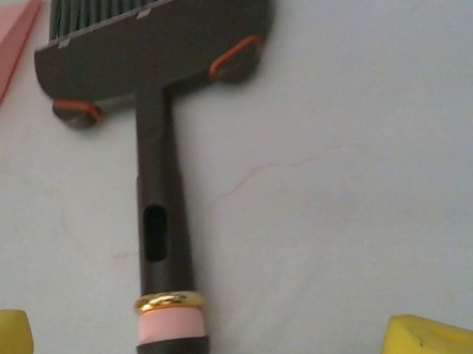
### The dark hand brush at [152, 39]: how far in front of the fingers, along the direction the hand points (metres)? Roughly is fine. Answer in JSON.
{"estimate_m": 0.18}

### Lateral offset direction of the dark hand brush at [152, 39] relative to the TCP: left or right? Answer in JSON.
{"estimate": "left"}

